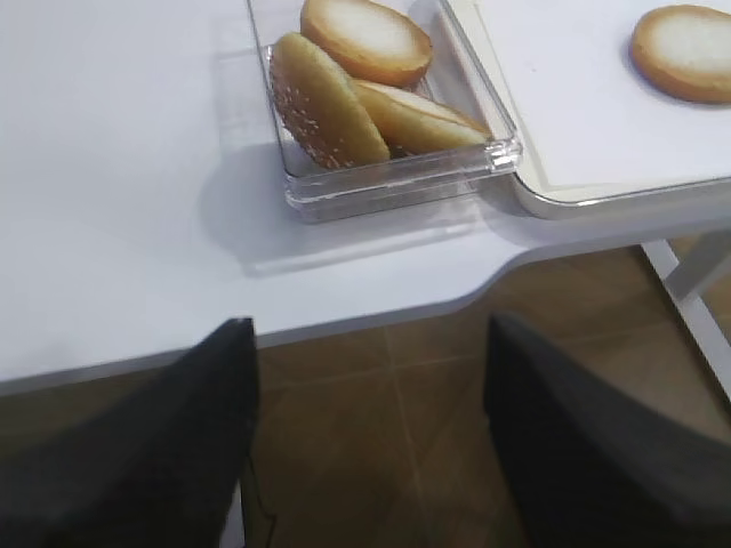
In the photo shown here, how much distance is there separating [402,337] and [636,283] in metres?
0.536

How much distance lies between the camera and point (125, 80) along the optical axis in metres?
0.408

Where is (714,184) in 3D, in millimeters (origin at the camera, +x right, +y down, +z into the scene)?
(210, -39, 341)

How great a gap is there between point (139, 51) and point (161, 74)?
1.30 inches

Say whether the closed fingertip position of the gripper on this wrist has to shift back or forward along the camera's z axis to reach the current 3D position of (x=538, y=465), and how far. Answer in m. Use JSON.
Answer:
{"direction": "back", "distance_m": 0.030}

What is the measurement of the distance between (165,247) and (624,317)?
1.104 meters

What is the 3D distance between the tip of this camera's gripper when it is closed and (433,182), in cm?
20.0

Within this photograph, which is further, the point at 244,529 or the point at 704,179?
the point at 244,529

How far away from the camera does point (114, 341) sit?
299 millimetres

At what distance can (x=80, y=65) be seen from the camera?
1.366 ft

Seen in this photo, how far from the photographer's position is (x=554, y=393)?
8.4 cm

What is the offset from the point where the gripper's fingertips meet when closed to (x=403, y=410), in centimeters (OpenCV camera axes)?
(7.1, 29.0, 97.5)

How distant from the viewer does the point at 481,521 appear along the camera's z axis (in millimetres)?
992

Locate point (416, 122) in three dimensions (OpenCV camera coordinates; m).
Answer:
(0.026, -0.067, 0.298)

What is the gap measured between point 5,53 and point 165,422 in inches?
18.03

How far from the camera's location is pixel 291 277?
12.62 inches

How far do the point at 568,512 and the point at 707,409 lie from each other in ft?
4.011

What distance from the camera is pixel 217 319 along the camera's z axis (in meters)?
0.306

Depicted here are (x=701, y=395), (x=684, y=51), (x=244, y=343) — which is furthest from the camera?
(x=701, y=395)

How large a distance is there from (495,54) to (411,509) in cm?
83.8

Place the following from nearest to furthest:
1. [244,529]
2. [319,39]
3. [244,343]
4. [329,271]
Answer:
[244,343], [329,271], [319,39], [244,529]

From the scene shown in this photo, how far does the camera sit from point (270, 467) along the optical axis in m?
1.036

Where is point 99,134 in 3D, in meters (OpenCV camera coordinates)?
(-0.180, -0.077, 0.380)

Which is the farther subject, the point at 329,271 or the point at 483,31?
the point at 483,31

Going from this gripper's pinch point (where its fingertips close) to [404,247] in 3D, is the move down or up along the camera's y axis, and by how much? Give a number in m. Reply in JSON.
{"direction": "up", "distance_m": 0.029}

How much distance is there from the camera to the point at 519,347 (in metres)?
0.100

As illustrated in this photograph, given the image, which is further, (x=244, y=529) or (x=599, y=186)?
(x=244, y=529)
